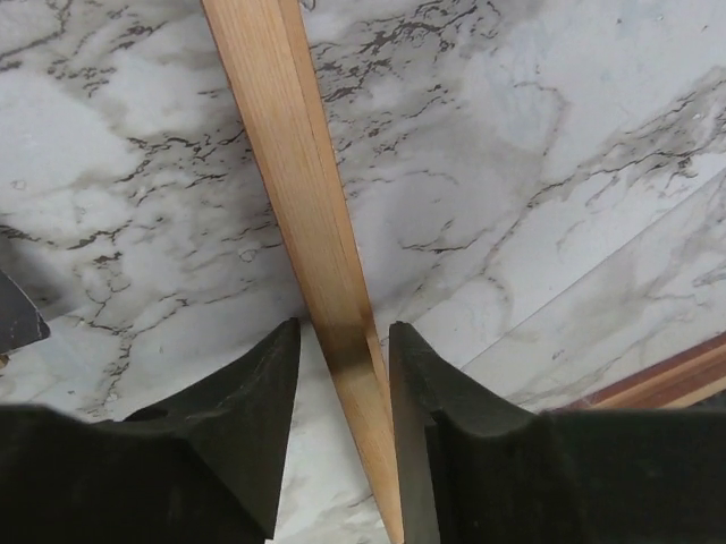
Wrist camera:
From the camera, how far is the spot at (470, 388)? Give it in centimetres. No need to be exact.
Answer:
Approximately 9 centimetres.
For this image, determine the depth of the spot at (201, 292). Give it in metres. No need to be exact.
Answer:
The camera is 0.13 metres from the spot at (201, 292).
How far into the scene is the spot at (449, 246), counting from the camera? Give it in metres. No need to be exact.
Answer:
That's 0.16 metres.
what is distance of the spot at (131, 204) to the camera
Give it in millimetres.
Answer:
114 millimetres.
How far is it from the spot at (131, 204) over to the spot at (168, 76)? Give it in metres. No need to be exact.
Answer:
My estimate is 0.03 metres.
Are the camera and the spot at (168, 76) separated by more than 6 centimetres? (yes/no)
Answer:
yes
